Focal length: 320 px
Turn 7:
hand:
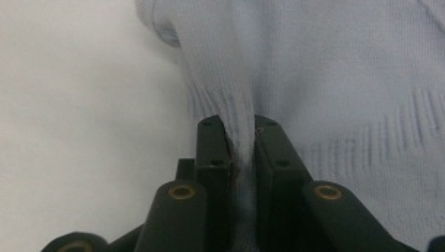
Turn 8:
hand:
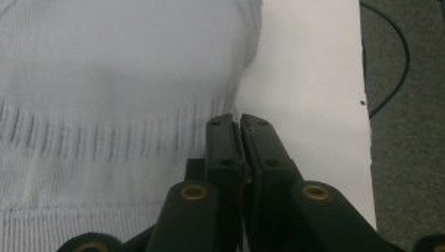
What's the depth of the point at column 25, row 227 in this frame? Approx. 8.7 centimetres
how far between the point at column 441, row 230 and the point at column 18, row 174 Approx. 97.6 centimetres
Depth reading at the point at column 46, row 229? Approx. 8.8 centimetres
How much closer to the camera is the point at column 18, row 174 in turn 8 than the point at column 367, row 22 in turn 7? 5.5 centimetres
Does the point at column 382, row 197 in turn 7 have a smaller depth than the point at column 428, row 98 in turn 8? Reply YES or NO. YES
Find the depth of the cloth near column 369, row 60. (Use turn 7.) Approx. 14.4 centimetres
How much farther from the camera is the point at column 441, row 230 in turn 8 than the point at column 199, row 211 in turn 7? 75.3 centimetres
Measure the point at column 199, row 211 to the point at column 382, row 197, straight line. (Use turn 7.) Approx. 9.1 centimetres
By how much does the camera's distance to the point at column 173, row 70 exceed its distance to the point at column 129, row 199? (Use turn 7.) Approx. 2.6 centimetres
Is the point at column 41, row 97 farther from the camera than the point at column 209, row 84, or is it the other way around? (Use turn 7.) The point at column 41, row 97
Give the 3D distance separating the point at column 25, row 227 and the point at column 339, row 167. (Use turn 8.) Approx. 12.9 centimetres
